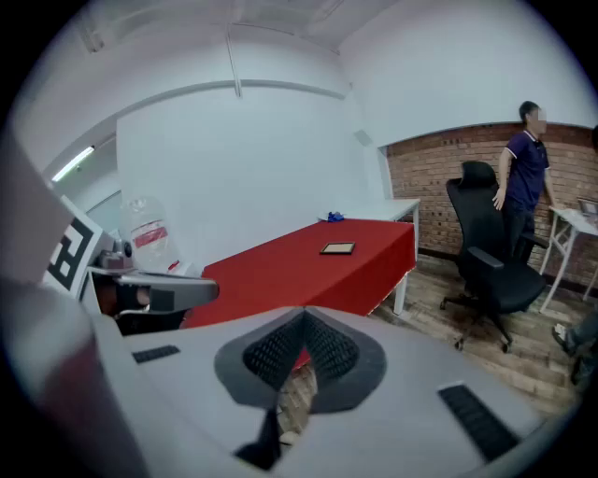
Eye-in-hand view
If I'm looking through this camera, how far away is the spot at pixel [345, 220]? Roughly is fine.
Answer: About 114 centimetres
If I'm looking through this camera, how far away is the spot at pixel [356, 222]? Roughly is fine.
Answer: About 101 centimetres
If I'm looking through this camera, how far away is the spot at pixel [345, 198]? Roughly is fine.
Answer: About 146 centimetres
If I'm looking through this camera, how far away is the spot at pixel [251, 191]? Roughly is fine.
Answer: About 101 centimetres
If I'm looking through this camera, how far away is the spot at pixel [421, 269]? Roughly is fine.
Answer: About 132 centimetres
